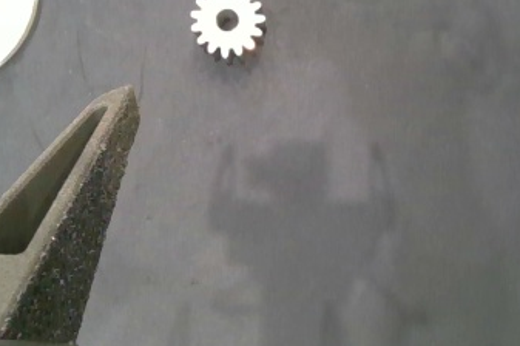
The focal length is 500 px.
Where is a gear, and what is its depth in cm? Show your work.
Pixel: (227, 25)
Edges: (198, 34), (258, 8)
Size in the image = sqrt((258 - 198)**2 + (34 - 8)**2) = 65 px
Real size ~ 4.3 cm
Depth = focal length * real size / size in the image = 500 * 4.3 / 65 = 33.1 cm
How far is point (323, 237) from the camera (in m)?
0.365
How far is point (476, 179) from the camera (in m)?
0.364
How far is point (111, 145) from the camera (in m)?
0.109
